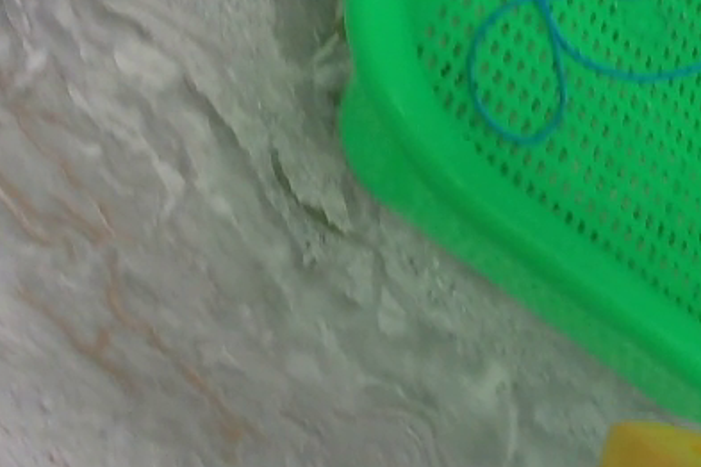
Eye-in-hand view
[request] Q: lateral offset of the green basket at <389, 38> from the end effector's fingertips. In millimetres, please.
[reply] 32 mm to the right.
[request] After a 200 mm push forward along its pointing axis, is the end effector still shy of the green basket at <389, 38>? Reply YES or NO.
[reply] NO.
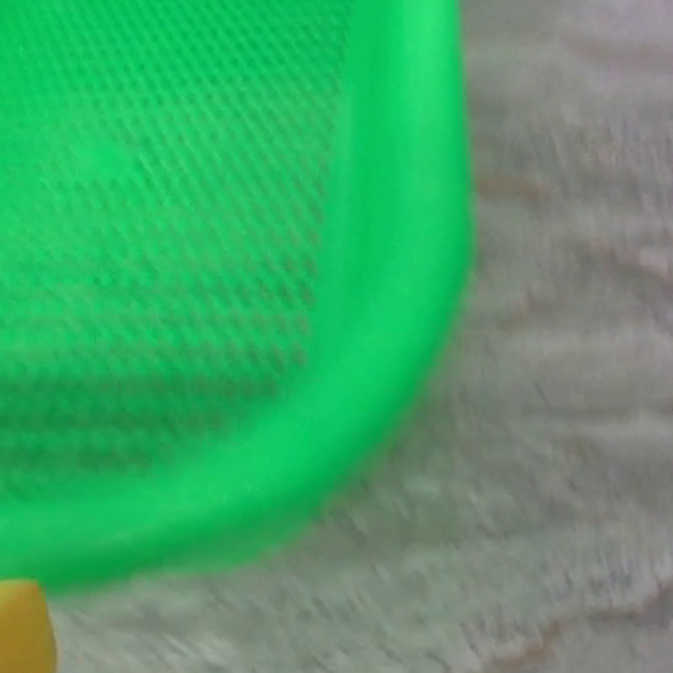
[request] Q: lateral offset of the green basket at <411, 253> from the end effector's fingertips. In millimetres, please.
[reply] 4 mm to the right.
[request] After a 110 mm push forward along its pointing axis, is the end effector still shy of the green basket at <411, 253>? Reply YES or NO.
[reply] NO.
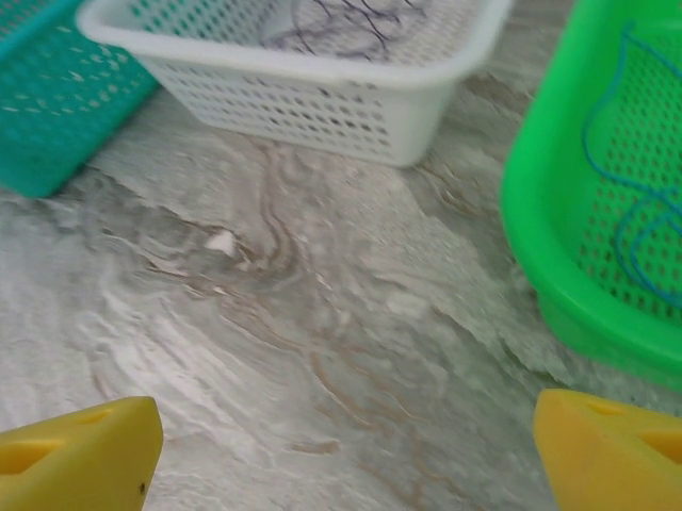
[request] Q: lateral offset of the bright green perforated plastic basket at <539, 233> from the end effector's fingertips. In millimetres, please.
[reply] 69 mm to the right.
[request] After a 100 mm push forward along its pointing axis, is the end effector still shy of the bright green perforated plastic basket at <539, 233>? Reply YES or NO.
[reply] NO.
